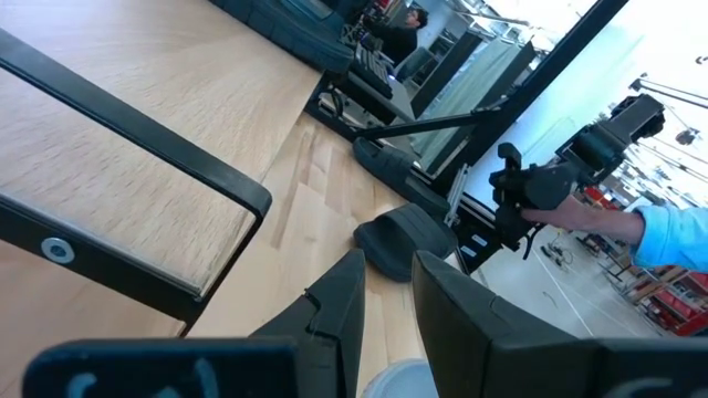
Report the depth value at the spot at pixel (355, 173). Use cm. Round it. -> 65cm
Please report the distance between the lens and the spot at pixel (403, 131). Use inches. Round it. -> 31in
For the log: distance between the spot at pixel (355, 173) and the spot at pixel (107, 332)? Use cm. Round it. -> 48cm
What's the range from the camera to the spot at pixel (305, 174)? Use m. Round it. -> 0.53m
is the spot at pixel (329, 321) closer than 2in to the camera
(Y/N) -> N
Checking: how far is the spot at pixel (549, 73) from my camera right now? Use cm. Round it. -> 69cm
